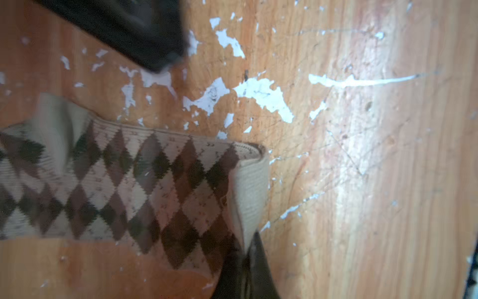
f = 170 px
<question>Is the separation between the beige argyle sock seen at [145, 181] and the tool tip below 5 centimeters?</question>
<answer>no</answer>
